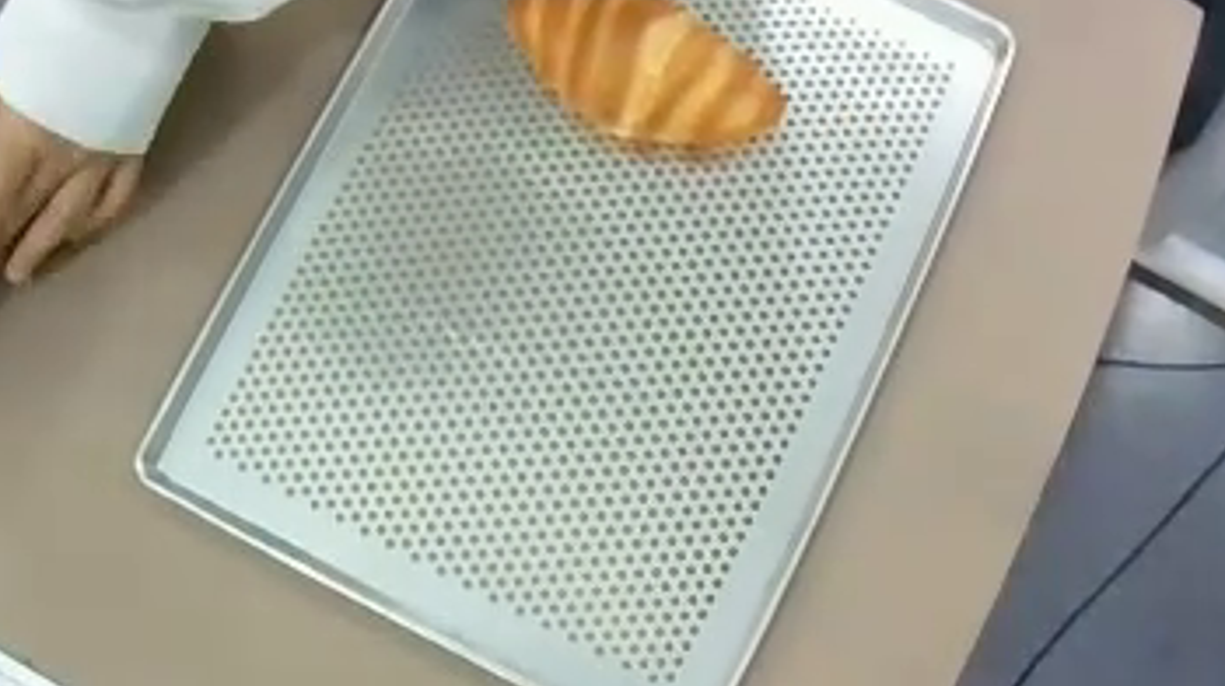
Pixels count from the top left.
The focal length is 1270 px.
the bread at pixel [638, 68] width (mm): 70
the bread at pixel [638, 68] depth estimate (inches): 22.9
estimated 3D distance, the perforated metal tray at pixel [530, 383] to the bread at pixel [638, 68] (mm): 159
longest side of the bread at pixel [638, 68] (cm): 14.4
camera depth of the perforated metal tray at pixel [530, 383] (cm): 60.8
